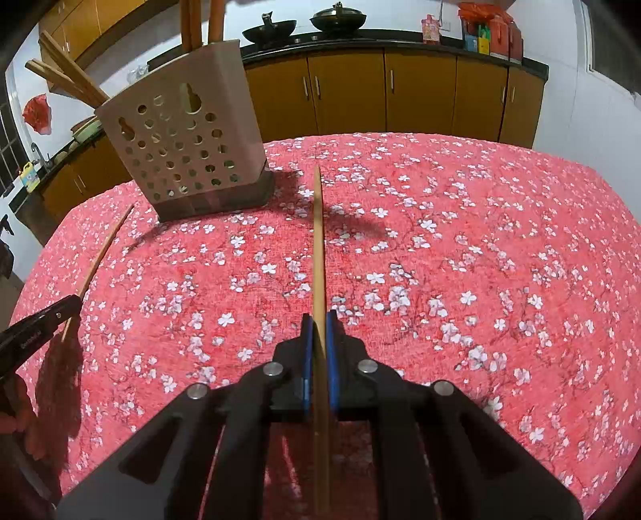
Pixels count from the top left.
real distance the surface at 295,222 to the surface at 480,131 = 157.9 centimetres
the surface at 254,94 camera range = 100.3 centimetres
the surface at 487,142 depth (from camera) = 26.6 centimetres
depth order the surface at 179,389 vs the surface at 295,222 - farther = The surface at 295,222
